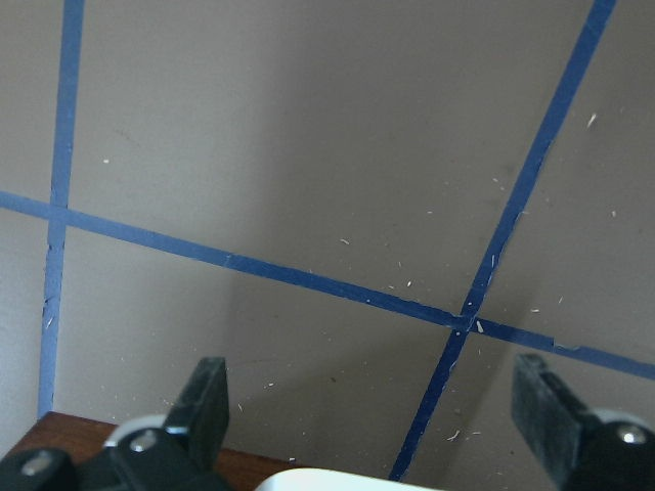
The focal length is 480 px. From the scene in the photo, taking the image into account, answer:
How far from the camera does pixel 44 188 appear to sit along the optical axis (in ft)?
0.862

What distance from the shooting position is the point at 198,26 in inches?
9.07

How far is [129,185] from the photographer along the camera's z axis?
26.0cm

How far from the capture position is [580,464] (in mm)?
82

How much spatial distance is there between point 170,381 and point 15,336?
9.9 centimetres

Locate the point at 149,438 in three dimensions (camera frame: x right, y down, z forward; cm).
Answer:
(-3.8, 4.0, 9.8)

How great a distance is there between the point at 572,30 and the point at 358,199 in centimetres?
12.9

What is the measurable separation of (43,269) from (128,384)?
8.8cm

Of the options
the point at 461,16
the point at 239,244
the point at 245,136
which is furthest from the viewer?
the point at 239,244

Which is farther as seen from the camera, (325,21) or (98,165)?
(98,165)

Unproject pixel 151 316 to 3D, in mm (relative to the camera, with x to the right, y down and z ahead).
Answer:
(-110, 44, 287)

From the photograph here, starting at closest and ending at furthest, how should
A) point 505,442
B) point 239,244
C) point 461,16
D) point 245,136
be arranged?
point 461,16
point 245,136
point 239,244
point 505,442

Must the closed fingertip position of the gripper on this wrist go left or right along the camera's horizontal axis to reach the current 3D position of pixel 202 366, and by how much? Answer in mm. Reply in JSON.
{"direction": "left", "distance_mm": 50}

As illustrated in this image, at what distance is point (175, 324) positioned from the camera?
0.288m

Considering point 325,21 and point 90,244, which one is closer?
point 325,21

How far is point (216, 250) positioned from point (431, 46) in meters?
0.155

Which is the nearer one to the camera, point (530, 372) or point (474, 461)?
point (530, 372)

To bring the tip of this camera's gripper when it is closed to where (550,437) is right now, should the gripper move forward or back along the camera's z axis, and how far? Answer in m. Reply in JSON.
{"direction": "back", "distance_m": 0.043}

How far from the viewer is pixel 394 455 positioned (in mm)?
315

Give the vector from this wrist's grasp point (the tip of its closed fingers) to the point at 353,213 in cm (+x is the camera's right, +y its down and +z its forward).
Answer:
(-0.2, -5.5, 10.0)

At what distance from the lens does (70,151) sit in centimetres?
25.5

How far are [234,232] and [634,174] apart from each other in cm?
21.2

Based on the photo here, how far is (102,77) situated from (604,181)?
261 millimetres

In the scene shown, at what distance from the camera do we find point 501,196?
0.826ft

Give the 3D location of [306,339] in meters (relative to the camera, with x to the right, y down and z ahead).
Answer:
(-0.018, 0.057, 0.287)

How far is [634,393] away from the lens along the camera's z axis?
290 millimetres

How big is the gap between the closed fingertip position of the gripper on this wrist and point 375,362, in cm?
13.6
